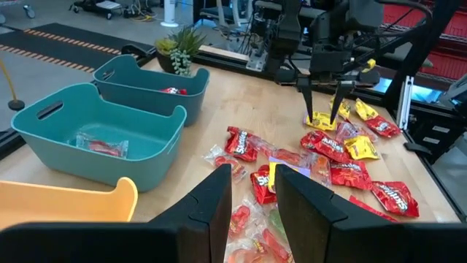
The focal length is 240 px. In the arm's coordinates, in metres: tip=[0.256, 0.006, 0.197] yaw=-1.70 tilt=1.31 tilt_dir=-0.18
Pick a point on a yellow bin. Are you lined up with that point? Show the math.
Yellow bin: pixel (33, 203)
Where the gripper would land if lowered straight down: below the picture
Gap right in the picture ≈ -0.218 m
Gap up in the picture ≈ 0.096 m
Picture right, in the arm's axes = (cos(yaw), sin(yaw)) = (cos(-1.70), sin(-1.70)) = (-0.129, -0.992)
Picture up, in the arm's axes = (-sin(yaw), cos(yaw)) = (0.992, -0.129)
Move = gap right × picture right + gap up × picture up = -0.218 × (-0.129, -0.992) + 0.096 × (0.992, -0.129) = (0.123, 0.204) m
Target = tip + move = (0.256, 0.006) + (0.123, 0.204) = (0.379, 0.210) m
Distance to move = √(0.123² + 0.204²) = 0.238 m
Lined up (within 0.02 m)? 0.238 ≥ 0.02, so no
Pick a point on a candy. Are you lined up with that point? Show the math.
Candy: pixel (391, 192)
Where the gripper would land if lowered straight down: below the picture
Gap right in the picture ≈ 0.292 m
Gap up in the picture ≈ 0.192 m
Picture right, in the arm's axes = (cos(yaw), sin(yaw)) = (cos(-1.70), sin(-1.70)) = (-0.129, -0.992)
Picture up, in the arm's axes = (-sin(yaw), cos(yaw)) = (0.992, -0.129)
Move = gap right × picture right + gap up × picture up = 0.292 × (-0.129, -0.992) + 0.192 × (0.992, -0.129) = (0.153, -0.314) m
Target = tip + move = (0.256, 0.006) + (0.153, -0.314) = (0.409, -0.308) m
Distance to move = √(0.153² + (-0.314)²) = 0.349 m
Lined up (within 0.02 m)? 0.349 ≥ 0.02, so no
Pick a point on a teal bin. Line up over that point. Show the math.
Teal bin: pixel (74, 112)
Where the gripper would land if lowered straight down: below the picture
Gap right in the picture ≈ -0.257 m
Gap up in the picture ≈ 0.261 m
Picture right, in the arm's axes = (cos(yaw), sin(yaw)) = (cos(-1.70), sin(-1.70)) = (-0.129, -0.992)
Picture up, in the arm's axes = (-sin(yaw), cos(yaw)) = (0.992, -0.129)
Move = gap right × picture right + gap up × picture up = -0.257 × (-0.129, -0.992) + 0.261 × (0.992, -0.129) = (0.292, 0.221) m
Target = tip + move = (0.256, 0.006) + (0.292, 0.221) = (0.548, 0.227) m
Distance to move = √(0.292² + 0.221²) = 0.366 m
Lined up already (within 0.02 m)? 0.366 ≥ 0.02, so no
